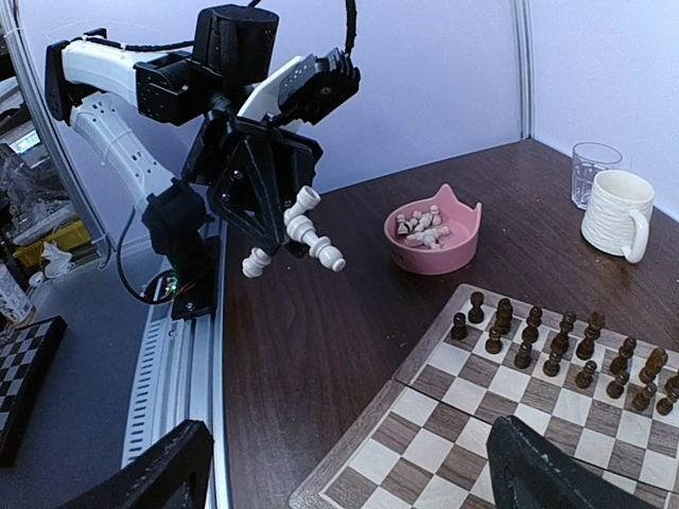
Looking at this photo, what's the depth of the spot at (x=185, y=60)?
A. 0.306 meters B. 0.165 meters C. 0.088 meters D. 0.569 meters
A
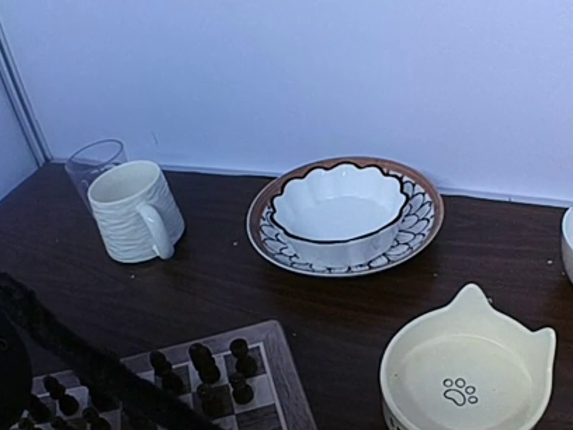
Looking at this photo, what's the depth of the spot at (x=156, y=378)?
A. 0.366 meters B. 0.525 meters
A
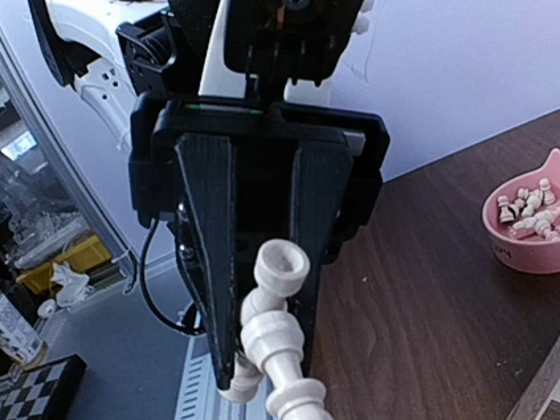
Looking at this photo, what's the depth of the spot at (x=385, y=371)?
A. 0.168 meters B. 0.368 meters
B
